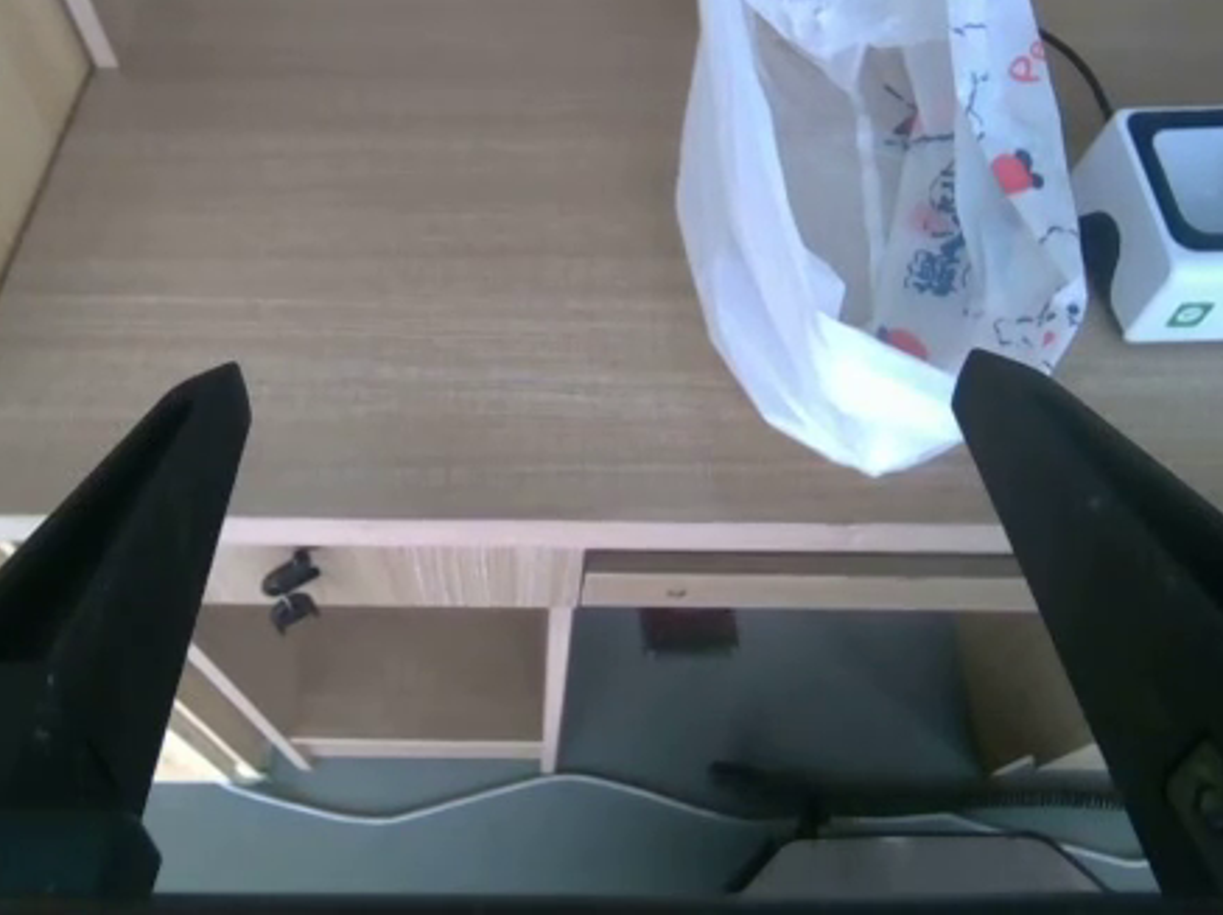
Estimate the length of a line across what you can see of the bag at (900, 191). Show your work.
Actual span ≈ 18.8 cm
Edges: (678, 191), (1067, 191)
Span in the image = 1067 - 678 = 389 px
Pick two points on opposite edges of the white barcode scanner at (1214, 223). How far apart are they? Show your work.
Actual span ≈ 12.2 cm
Edges: (1210, 107), (1219, 339)
Span in the image = √((1219 - 1210)² + (339 - 107)²) = 232 px
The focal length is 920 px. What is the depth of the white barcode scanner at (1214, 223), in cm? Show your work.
Distance from the camera = focal length × actual span / span in the image = 920 × 12.2 / 232 = 48.4 cm
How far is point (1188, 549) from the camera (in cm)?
8.7
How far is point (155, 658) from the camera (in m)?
0.098
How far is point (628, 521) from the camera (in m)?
0.418
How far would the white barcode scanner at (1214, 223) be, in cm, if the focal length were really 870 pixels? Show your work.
Distance from the camera = focal length × actual span / span in the image = 870 × 12.2 / 232 = 45.8 cm
